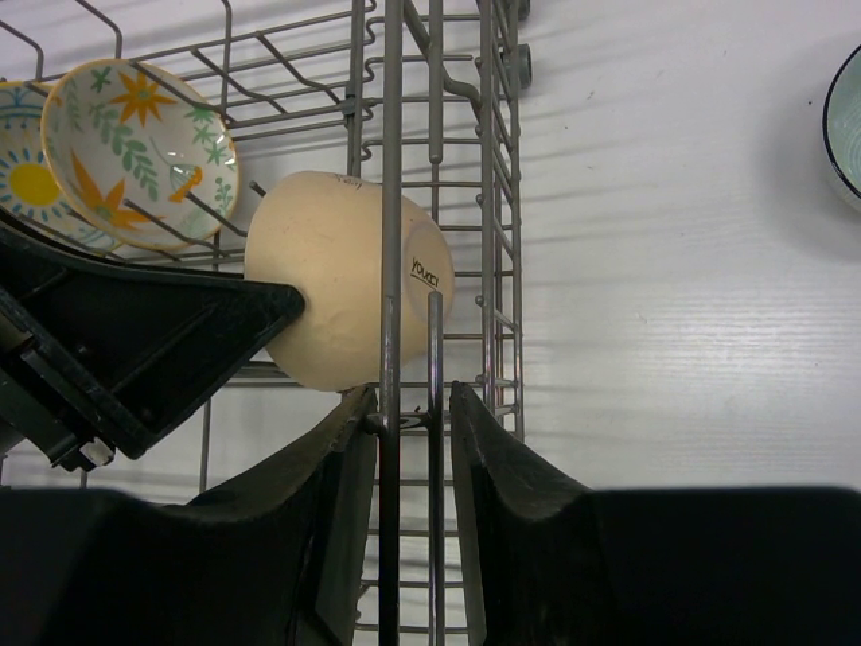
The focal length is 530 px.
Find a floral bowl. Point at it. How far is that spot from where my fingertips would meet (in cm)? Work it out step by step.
Where the fingertips would meet: pixel (414, 395), depth ≈ 14.9 cm
Floral bowl: pixel (124, 140), depth ≈ 36.6 cm
Forward = object depth - fingertip depth = 36.6 - 14.9 = 21.7 cm
Right of the fingertips ≈ -20.9 cm
Down from the fingertips ≈ -14.9 cm
Distance = √(forward² + right² + down²) = √(21.7² + (-20.9)² + (-14.9)²) = 33.6 cm
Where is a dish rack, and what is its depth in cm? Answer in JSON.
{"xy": [276, 90], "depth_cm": 41.9}
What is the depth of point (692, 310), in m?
0.32
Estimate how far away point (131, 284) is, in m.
0.18
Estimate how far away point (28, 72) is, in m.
0.50
